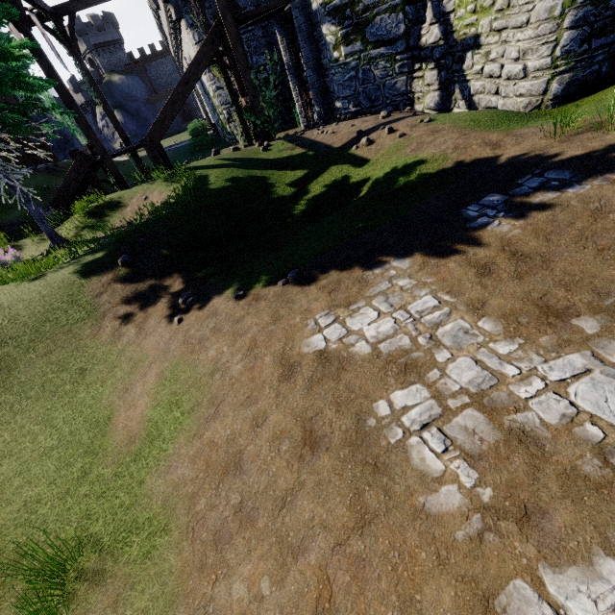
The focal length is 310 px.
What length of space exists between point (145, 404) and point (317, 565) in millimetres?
3163

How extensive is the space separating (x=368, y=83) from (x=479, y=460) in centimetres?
1381

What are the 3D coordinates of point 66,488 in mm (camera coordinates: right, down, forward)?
(-2884, 2170, 3684)

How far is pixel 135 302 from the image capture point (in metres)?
6.43

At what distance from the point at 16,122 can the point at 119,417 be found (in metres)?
8.56

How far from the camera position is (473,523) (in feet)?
6.87

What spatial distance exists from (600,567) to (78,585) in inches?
160

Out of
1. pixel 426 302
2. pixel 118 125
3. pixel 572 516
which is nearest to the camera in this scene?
pixel 572 516

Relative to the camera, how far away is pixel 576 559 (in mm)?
1812

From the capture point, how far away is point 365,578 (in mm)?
2062

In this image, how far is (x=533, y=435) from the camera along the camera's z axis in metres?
2.38

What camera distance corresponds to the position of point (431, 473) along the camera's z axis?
240cm

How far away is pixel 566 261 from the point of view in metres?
3.56

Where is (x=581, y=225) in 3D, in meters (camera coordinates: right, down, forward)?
(3.45, -1.03, 3.86)

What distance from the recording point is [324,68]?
13164 mm

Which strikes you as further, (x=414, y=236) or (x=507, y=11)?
(x=507, y=11)

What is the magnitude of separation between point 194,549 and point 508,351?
134 inches

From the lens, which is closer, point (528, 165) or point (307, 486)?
point (307, 486)

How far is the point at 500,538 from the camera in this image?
1.99 meters

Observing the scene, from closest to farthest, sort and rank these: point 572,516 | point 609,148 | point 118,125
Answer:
1. point 572,516
2. point 609,148
3. point 118,125

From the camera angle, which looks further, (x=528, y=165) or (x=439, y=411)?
(x=528, y=165)

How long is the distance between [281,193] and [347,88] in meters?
6.95

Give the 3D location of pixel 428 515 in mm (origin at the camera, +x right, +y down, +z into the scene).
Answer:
(865, 1492, 2205)
